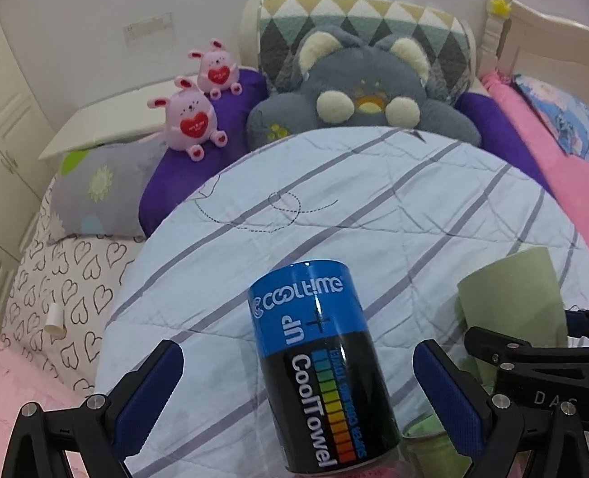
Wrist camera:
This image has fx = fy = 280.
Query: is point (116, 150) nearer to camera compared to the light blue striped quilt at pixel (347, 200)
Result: no
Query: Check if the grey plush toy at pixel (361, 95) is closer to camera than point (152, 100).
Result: no
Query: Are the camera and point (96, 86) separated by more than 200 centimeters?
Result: no
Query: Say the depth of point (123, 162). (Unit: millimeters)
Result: 731 millimeters
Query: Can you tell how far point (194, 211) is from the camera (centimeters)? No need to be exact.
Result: 25 centimeters
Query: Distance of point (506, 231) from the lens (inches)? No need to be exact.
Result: 9 inches
